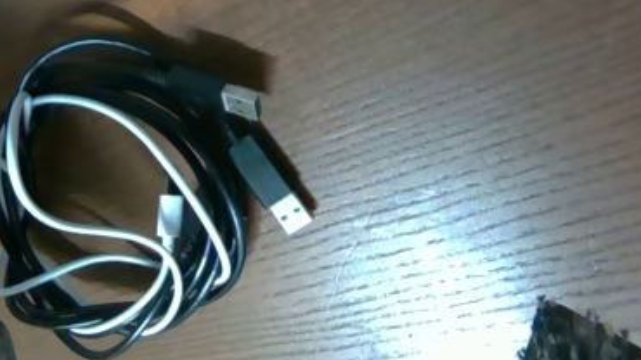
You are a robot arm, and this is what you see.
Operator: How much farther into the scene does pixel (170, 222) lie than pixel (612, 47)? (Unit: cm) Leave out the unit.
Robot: 4.2
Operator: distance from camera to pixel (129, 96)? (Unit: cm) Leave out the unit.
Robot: 20.5
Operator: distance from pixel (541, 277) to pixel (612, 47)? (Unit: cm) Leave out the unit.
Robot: 7.8
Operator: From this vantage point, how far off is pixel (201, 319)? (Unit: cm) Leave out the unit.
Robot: 24.7
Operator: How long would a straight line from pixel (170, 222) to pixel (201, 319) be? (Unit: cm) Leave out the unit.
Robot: 5.7
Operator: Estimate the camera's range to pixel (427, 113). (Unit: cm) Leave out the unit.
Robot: 19.1
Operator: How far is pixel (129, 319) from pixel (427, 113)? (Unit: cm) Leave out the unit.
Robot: 14.2
